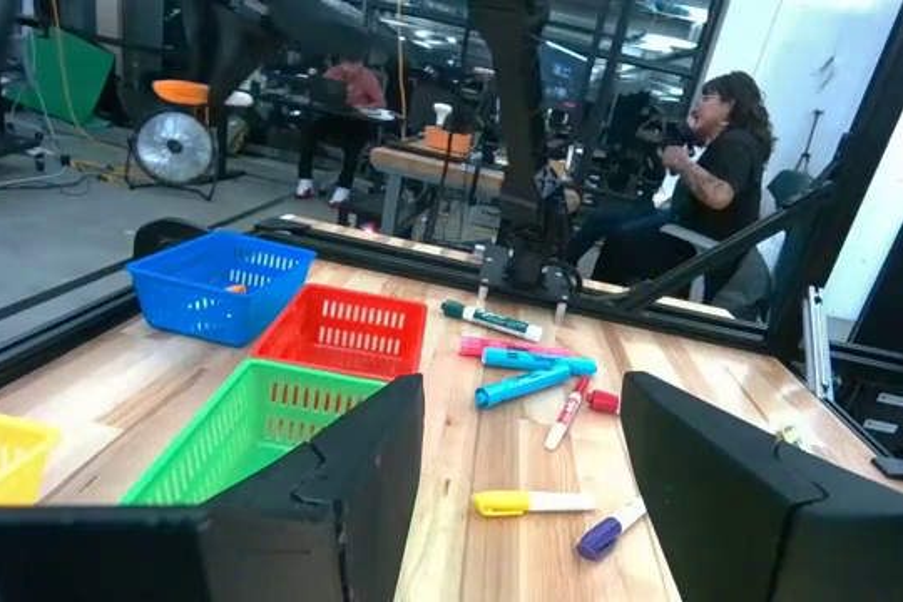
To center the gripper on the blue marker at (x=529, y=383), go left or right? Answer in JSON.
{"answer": "right"}
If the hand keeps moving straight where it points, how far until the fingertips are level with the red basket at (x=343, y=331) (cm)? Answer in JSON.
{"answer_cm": 37.4}
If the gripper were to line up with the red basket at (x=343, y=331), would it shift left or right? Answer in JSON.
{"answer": "left"}
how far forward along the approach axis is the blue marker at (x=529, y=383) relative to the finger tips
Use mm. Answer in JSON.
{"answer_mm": 347}
